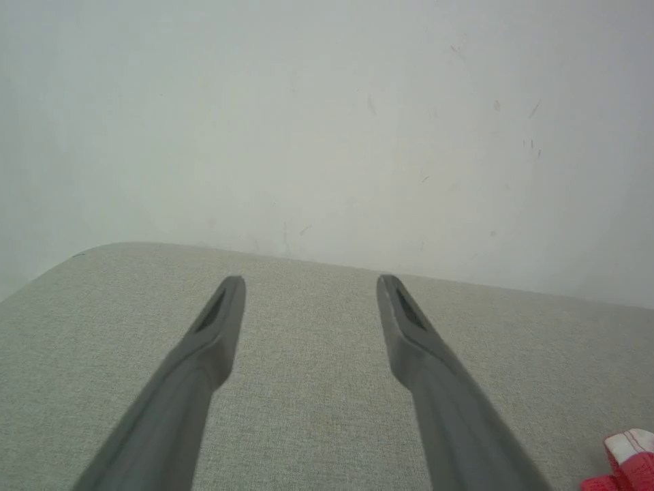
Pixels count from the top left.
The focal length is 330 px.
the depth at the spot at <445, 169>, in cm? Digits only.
58.9
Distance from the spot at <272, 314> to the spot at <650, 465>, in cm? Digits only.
31.3
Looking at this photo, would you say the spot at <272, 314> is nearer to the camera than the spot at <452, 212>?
Yep
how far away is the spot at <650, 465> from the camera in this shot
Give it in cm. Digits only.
18.6
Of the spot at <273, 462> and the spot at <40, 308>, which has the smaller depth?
spot at <273, 462>
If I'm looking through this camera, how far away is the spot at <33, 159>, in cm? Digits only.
61.3
